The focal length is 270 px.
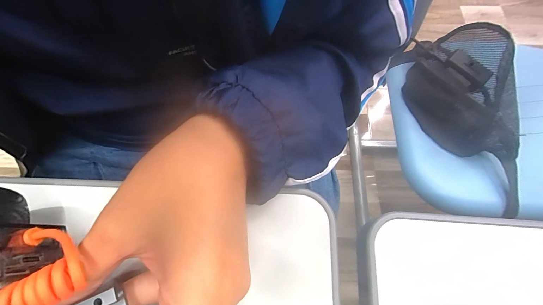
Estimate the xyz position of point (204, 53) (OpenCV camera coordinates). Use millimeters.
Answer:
(-53, -78, 212)

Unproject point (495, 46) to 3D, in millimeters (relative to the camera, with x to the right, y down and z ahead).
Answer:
(365, -172, 437)

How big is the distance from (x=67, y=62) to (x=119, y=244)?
7.27 inches

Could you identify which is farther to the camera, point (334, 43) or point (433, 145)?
point (433, 145)

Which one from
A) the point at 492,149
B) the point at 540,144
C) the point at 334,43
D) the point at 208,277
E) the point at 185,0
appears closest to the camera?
the point at 208,277

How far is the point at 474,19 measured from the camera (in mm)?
1031

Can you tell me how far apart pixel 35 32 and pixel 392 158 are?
82.6 cm

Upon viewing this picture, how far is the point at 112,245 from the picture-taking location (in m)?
0.113

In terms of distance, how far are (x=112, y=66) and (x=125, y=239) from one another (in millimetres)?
180

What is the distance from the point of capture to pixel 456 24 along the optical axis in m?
1.049

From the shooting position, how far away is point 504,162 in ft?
1.442

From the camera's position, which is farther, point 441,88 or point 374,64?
point 441,88

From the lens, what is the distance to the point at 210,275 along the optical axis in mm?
99

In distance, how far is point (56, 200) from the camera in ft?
0.569

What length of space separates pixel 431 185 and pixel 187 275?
460 mm

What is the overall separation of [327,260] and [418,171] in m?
0.375

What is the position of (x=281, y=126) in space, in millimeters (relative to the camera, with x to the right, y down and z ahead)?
(6, -15, 157)

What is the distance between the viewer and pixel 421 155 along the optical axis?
1.528 ft

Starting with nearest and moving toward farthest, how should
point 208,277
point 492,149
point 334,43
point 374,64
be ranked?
1. point 208,277
2. point 334,43
3. point 374,64
4. point 492,149

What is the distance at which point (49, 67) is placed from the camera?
21.9 cm

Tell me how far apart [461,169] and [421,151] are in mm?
66

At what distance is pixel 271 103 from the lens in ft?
0.513

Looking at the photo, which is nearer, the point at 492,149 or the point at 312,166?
the point at 312,166
